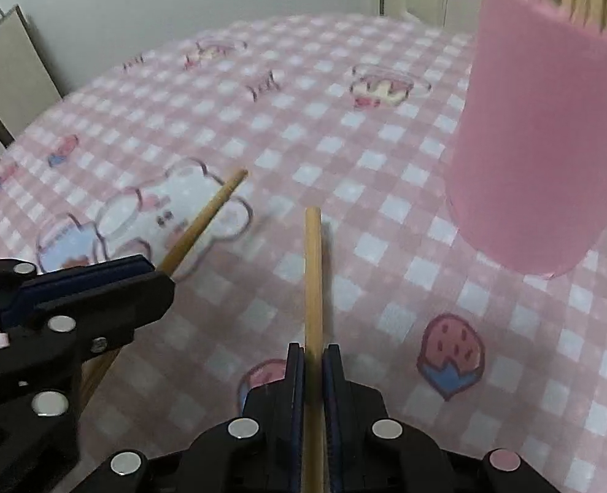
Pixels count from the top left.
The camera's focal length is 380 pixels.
Depth of the pink holder near 557,132 from the viewer (m)? Number only.

0.089

Depth of the surface at 209,211 from the viewer (m)? Number only.

0.160

Depth of the surface at 437,40 from the viewer (m)? Number only.

0.256

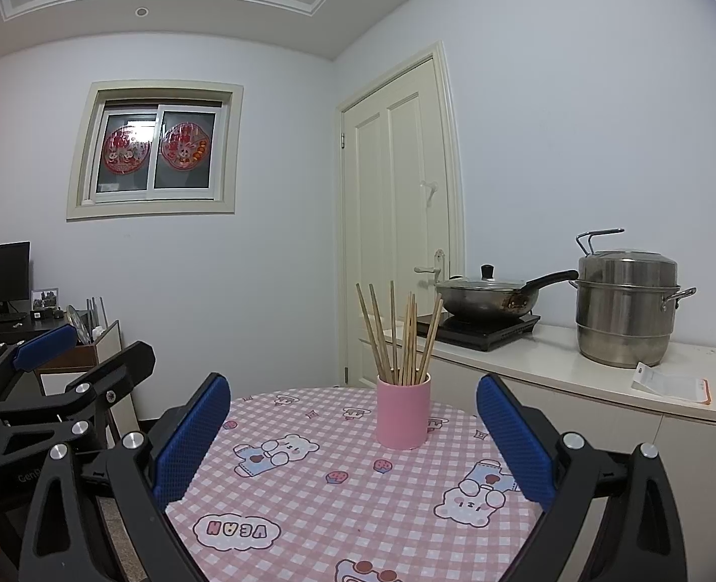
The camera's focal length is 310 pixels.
Depth of the table near 354,537 from the viewer (m)? Number only.

0.244

Depth of the surface at 552,89 from the viewer (m)? Number only.

0.763

Depth of the surface at 253,357 from the viewer (m)? Number only.

1.750

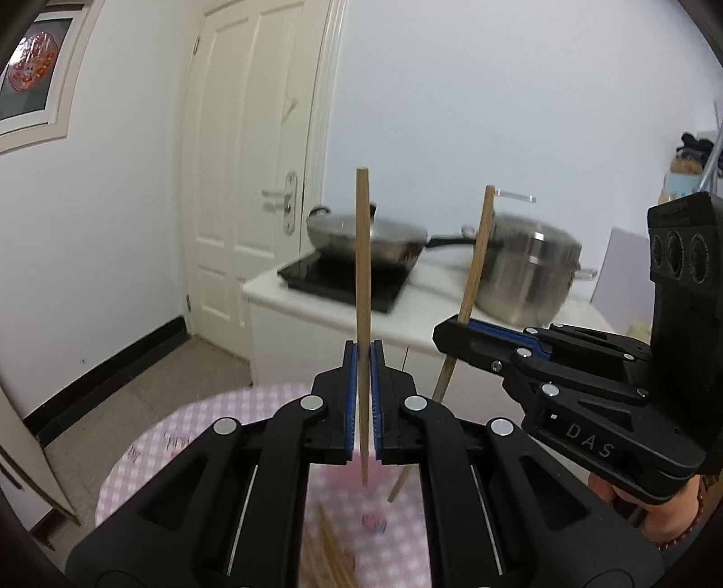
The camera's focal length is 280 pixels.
Depth of the surface at 265,194 from the viewer (m)? Number only.

1.054

Depth of the surface at 514,96 from the viewer (m)? Number only.

0.666

Depth of the black induction hob near 325,276 from the viewer (m)? Number only.

0.627

